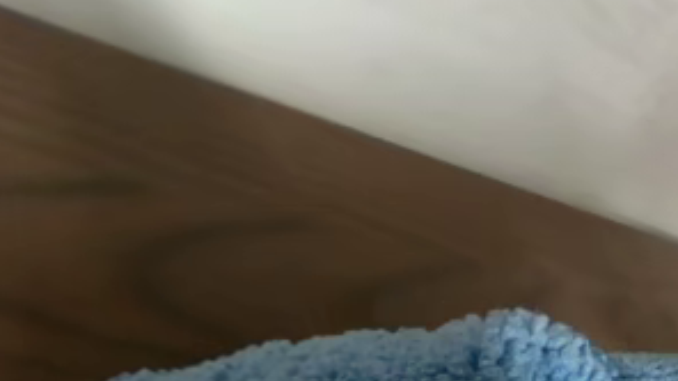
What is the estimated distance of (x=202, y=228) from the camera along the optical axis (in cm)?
35.8

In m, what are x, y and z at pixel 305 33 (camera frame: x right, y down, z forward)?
(-0.015, -0.081, 0.401)

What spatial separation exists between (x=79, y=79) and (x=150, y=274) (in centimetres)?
9.2

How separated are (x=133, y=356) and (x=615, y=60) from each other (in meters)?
0.309

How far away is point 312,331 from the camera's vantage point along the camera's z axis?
36.5cm

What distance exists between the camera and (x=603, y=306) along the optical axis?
1.670 feet

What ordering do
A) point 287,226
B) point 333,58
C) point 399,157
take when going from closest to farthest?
point 287,226 → point 333,58 → point 399,157

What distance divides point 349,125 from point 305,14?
0.084m

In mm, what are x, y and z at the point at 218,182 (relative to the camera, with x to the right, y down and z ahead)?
(-55, -3, 373)

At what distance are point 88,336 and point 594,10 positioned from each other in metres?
0.297

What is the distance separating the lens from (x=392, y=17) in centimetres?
39.5

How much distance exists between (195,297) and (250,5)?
14.5 cm

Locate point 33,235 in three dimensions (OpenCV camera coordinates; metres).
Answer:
(-0.116, 0.018, 0.315)

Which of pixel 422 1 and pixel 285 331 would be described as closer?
pixel 285 331

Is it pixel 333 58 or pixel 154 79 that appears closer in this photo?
pixel 154 79

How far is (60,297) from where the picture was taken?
0.310 meters

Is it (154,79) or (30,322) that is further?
(154,79)

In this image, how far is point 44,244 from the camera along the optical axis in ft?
1.036

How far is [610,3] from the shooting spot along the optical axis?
39.6cm

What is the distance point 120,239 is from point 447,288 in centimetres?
18.3

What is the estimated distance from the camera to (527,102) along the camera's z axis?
0.458 metres

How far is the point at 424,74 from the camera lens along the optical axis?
1.418ft

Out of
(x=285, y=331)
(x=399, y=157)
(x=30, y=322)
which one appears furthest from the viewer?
(x=399, y=157)
